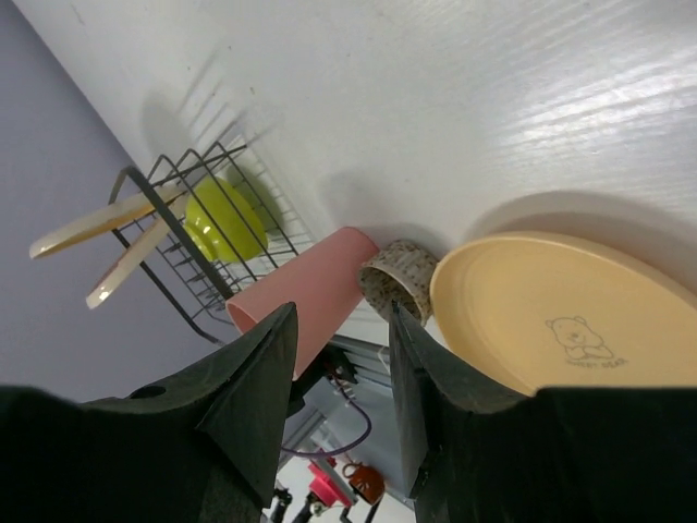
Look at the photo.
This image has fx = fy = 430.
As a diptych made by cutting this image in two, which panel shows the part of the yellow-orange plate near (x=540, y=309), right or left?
right
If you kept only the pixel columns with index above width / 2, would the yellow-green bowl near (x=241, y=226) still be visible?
no
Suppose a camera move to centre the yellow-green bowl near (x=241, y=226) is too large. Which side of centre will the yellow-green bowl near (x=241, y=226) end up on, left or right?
right
